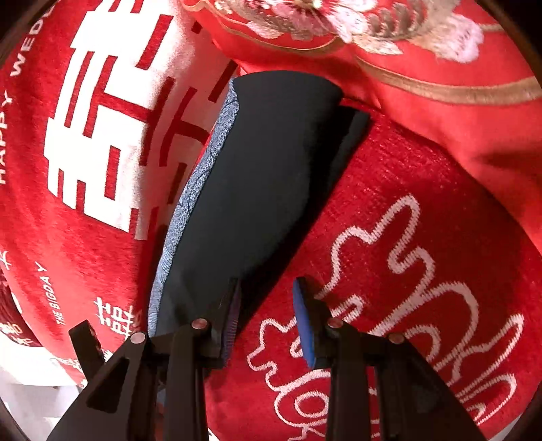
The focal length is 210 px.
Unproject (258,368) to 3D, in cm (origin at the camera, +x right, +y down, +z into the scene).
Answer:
(-0.5, 9.8, 12.4)

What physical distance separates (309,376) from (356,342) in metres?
0.057

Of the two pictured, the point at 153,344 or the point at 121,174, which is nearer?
the point at 153,344

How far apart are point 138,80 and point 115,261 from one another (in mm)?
287

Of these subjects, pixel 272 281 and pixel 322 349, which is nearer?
pixel 322 349

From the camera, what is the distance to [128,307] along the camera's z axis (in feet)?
1.136

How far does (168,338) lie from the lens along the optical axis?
72 millimetres

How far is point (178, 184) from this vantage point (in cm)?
29.2

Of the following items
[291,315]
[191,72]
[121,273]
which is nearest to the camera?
[291,315]

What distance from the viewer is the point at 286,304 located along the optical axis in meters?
0.118

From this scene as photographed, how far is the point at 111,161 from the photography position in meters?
0.213

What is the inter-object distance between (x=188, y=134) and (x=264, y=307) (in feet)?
0.793

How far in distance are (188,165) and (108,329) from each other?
460mm

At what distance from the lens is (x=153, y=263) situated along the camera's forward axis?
343 millimetres

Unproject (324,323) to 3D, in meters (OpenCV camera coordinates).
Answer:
(0.024, 0.040, 0.080)

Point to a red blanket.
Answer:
(390,203)

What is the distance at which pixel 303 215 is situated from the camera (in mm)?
118

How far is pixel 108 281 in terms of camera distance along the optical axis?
30.5 cm
